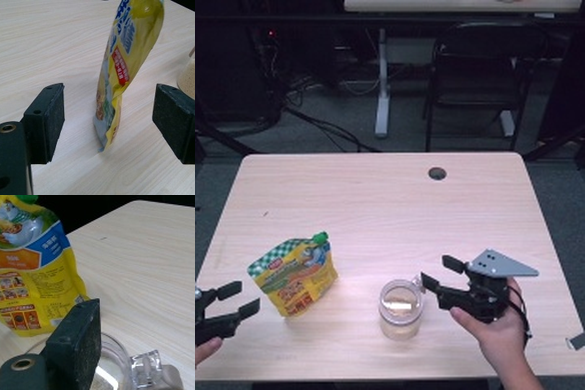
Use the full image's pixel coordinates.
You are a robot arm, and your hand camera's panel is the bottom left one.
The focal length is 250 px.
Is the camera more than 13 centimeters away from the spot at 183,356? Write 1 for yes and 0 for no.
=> 1
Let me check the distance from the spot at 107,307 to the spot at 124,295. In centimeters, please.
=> 3.4
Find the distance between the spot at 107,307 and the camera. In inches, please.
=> 14.4
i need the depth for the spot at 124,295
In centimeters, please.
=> 37.7
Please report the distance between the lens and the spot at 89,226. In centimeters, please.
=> 63.1
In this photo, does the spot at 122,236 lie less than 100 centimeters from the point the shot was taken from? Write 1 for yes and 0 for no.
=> 1
